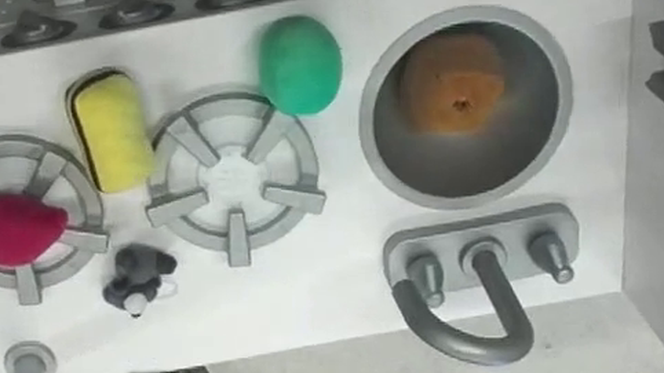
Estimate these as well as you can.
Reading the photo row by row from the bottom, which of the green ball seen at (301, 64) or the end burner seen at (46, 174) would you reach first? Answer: The end burner.
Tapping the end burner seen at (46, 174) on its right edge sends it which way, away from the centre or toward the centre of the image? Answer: Away from the centre.
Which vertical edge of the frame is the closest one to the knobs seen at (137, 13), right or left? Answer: Left.
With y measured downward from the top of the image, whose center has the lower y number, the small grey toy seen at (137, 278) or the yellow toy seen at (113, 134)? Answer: The yellow toy.
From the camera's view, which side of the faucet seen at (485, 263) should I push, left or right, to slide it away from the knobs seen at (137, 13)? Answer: Left.
